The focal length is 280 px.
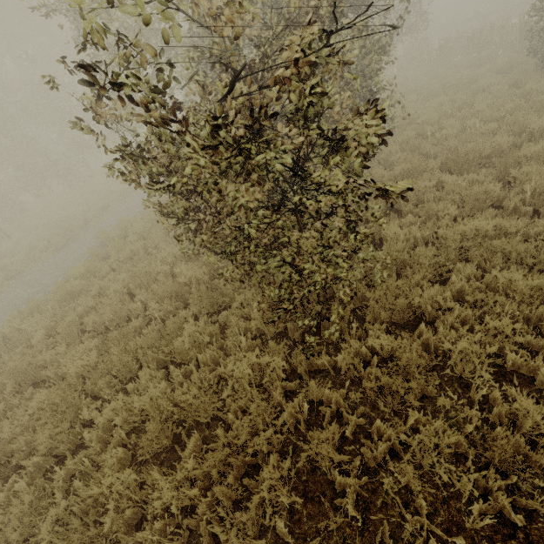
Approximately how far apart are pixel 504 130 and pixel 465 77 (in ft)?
27.6

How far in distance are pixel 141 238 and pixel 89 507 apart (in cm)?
803

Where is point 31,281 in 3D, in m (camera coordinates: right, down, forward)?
(-8.57, 0.35, 9.99)

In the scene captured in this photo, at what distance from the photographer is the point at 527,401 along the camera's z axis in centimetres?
266

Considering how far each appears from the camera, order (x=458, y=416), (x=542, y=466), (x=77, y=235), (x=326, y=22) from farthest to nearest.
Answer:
1. (x=77, y=235)
2. (x=326, y=22)
3. (x=458, y=416)
4. (x=542, y=466)

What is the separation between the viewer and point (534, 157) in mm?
6429

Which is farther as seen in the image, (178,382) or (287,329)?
(287,329)

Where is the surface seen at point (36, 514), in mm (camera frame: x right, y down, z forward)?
(-2854, 2941, 3370)

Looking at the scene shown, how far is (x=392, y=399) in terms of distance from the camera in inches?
132

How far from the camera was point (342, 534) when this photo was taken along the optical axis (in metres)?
2.72

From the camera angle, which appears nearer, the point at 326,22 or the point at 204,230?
the point at 204,230

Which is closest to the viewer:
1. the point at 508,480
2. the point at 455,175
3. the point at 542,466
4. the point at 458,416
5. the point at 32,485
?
the point at 508,480

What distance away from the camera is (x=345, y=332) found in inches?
177

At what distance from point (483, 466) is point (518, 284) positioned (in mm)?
2321

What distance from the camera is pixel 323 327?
452 centimetres

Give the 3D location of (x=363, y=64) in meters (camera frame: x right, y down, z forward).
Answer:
(2.33, -5.27, 7.10)

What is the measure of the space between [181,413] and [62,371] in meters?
3.16

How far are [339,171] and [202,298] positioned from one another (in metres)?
4.64

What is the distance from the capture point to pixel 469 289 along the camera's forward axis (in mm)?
4043

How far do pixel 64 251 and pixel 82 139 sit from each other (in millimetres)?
11078

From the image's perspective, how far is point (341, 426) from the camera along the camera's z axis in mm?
3485

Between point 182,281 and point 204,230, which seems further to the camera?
point 182,281

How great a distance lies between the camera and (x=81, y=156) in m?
18.2
